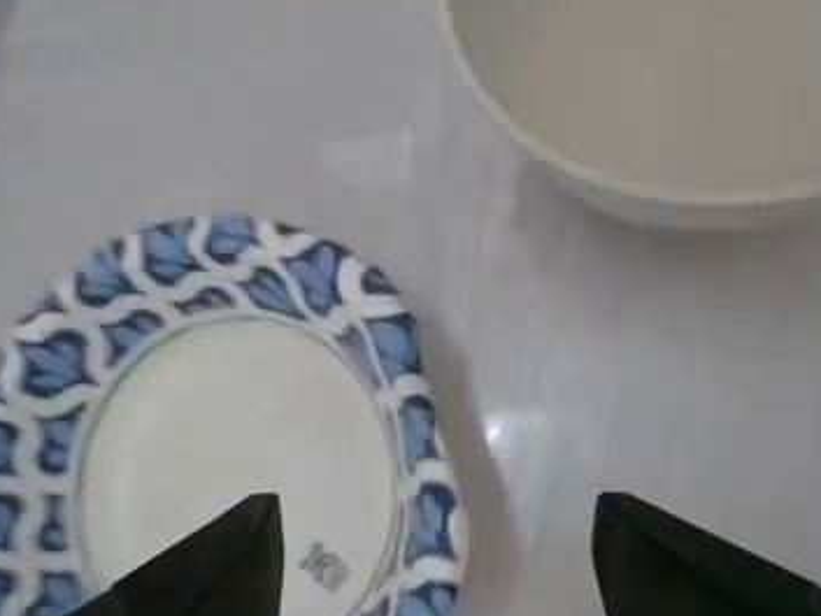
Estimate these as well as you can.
Query: Which side of the cream bowl near (754, 80) do I nudge, left or right, so it ends up farther from the middle of the image?
Result: Left.
Query: Suppose the cream bowl near (754, 80) moved straight down the image without any sideways drift. Would it end up in the left half of the frame?
Result: No.
